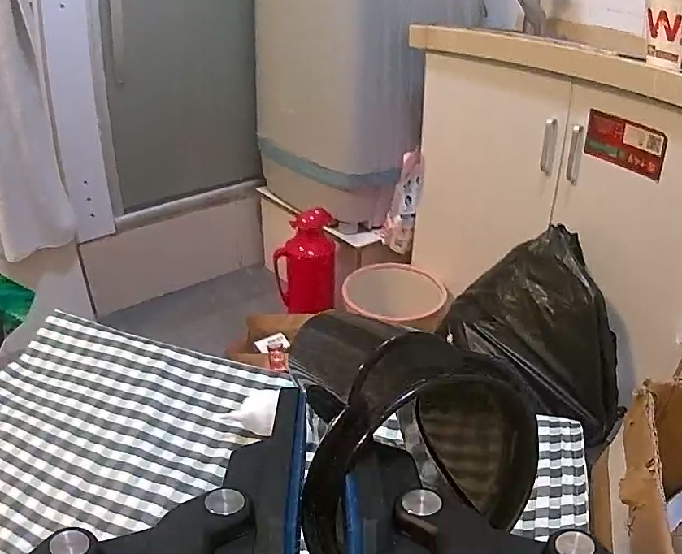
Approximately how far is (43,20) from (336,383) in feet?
4.169

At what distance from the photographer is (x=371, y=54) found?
39.89 inches

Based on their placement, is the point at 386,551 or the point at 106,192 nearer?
the point at 386,551

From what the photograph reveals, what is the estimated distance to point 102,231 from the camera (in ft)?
4.262

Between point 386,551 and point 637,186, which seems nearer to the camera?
point 386,551

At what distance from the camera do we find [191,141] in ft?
4.486

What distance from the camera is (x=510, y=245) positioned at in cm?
96.4

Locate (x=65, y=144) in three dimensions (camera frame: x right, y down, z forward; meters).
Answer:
(-0.705, -0.343, 1.123)

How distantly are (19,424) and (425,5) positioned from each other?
1.126 m

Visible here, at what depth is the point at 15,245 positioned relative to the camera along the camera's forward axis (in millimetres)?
1072

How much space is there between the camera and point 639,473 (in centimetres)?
25.1

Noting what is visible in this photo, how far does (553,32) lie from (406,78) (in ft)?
1.402

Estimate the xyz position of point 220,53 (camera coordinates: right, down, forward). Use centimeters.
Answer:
(-33.4, -63.0, 128.8)

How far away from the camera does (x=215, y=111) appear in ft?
4.485

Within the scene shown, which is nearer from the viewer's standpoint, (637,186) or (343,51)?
(637,186)

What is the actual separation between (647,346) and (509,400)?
83.5cm

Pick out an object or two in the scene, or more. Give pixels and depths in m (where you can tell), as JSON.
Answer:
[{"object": "crumpled white tissue", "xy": [259, 412], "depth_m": 0.384}, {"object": "dark translucent cup", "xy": [434, 436]}]

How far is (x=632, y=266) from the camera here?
754 mm
